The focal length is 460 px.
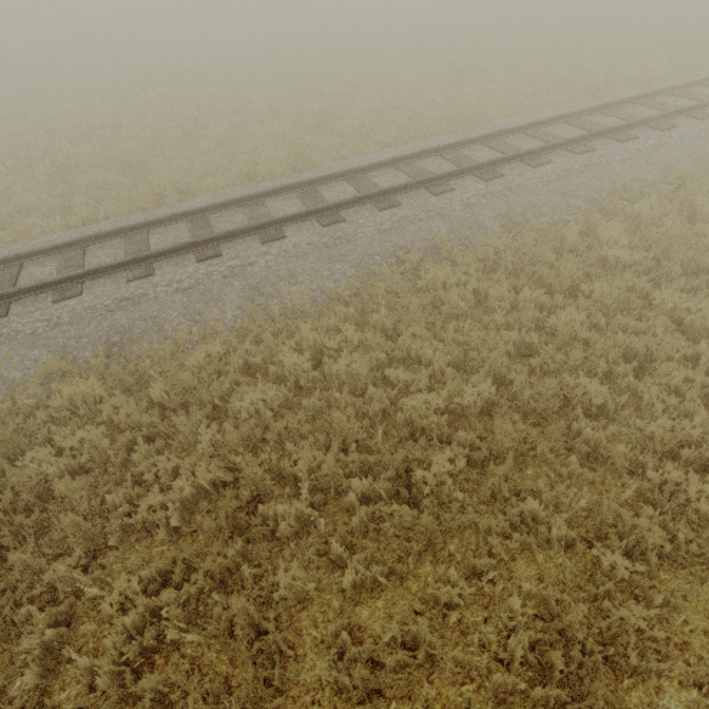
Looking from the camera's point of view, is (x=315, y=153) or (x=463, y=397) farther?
(x=315, y=153)

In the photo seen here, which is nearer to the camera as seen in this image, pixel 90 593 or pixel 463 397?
pixel 90 593

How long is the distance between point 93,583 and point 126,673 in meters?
1.22

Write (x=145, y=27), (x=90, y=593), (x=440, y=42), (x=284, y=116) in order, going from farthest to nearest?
(x=145, y=27) → (x=440, y=42) → (x=284, y=116) → (x=90, y=593)

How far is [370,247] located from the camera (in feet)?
28.4

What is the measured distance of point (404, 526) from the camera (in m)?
4.74

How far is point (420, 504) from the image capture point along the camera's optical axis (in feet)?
16.2

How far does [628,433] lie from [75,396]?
7.39 meters

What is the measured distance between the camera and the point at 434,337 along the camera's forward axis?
7.29m

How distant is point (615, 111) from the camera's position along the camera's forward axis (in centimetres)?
1216

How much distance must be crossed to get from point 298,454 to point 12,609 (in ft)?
10.9

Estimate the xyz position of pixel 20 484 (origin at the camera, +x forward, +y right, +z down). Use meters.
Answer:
(5.60, -3.95, 1.57)

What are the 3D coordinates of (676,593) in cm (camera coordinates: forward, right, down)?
(399, 302, 225)

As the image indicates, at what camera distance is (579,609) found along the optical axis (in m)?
3.63

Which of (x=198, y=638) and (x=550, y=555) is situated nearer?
(x=198, y=638)

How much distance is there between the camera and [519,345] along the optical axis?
669 centimetres

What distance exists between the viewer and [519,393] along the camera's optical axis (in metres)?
5.82

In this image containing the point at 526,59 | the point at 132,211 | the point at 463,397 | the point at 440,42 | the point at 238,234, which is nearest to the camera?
the point at 463,397

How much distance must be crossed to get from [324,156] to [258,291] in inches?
281

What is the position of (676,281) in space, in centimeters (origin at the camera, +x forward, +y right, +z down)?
(704, 511, -114)

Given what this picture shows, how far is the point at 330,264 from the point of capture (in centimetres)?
838

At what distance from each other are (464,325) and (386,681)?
16.1 ft
